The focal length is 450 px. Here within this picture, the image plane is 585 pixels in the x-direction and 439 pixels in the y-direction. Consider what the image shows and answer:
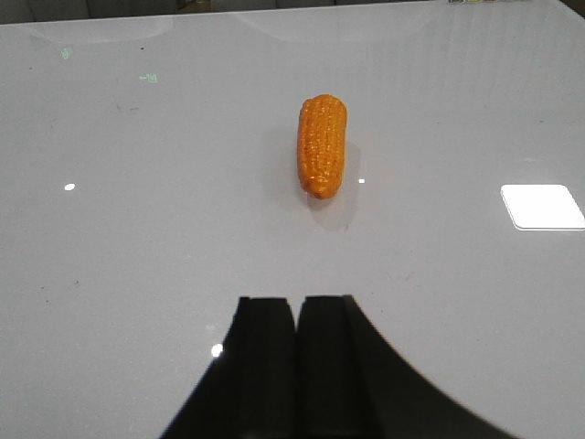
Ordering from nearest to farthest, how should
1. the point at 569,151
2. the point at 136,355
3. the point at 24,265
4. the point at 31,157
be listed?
the point at 136,355 < the point at 24,265 < the point at 569,151 < the point at 31,157

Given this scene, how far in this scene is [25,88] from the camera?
61.5 centimetres

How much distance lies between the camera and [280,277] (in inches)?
12.34

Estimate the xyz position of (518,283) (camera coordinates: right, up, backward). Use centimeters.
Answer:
(14.9, -4.9, -29.6)

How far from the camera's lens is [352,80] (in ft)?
1.837

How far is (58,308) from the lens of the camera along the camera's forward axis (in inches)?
12.08

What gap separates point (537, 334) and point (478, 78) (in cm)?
36.4

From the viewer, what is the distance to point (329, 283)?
30.6cm

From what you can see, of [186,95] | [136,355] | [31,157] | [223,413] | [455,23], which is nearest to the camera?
[223,413]

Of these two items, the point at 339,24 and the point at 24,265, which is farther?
the point at 339,24

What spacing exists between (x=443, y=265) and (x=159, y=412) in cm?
20.2

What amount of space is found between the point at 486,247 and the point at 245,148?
242 millimetres

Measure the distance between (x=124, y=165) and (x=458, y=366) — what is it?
1.119ft

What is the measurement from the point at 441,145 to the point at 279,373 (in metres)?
0.385

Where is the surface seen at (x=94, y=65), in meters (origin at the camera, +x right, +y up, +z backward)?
(-0.286, 0.210, -0.665)

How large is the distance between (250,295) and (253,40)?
51.4 cm

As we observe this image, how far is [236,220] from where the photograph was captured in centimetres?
36.5

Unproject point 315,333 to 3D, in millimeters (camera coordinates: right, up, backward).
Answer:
(6, -27, -99)

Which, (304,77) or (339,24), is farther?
(339,24)

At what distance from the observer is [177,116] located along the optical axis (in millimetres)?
517

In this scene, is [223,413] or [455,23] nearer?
[223,413]

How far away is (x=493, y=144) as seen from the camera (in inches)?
16.69

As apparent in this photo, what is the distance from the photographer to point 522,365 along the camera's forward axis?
252 mm
